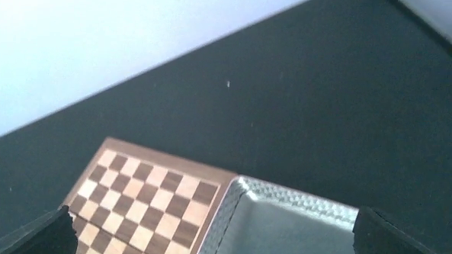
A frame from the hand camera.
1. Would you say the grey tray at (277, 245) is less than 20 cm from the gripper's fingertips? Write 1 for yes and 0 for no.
0
